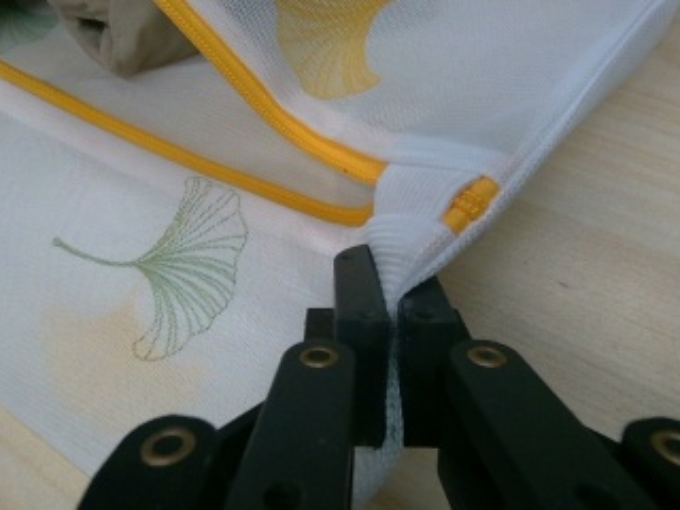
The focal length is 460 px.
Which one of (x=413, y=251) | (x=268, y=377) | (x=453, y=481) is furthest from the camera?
(x=268, y=377)

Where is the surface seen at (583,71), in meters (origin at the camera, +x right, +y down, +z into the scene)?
(0.059, -0.044, 0.111)

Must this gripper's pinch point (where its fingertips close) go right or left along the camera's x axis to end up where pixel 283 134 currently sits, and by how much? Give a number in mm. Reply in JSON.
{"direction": "left", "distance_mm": 24}

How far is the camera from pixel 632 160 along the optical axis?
119 mm

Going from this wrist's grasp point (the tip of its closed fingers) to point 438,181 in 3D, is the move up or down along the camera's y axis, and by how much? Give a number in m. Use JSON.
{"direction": "up", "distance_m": 0.023}

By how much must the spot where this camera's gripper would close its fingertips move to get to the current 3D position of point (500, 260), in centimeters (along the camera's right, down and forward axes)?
(3.2, -0.5, 0.4)

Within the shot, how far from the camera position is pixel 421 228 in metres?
0.095

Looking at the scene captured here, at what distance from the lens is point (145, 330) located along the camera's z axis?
0.125m

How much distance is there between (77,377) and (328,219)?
0.081 m

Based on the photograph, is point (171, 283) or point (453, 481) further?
point (171, 283)

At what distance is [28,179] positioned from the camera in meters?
0.154

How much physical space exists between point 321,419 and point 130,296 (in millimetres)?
92

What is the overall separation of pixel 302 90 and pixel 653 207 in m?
0.101

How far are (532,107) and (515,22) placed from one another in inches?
1.33

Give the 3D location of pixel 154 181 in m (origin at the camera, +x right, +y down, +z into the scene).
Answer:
(-0.058, -0.023, 0.144)

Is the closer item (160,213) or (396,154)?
(396,154)

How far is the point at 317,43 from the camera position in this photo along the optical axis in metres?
0.145

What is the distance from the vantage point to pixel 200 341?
0.121m

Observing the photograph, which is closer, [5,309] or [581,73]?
[581,73]

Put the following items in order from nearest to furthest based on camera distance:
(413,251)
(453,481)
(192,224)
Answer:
(453,481)
(413,251)
(192,224)

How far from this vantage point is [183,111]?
6.01 inches

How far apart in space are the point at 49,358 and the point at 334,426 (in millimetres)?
108

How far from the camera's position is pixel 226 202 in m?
0.137

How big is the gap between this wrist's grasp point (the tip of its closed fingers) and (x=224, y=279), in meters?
0.042

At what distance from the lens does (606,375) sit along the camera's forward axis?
0.103 meters

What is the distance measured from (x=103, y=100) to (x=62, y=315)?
0.254 feet

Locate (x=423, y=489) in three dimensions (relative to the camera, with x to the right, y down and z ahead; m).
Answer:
(0.015, 0.043, 0.084)
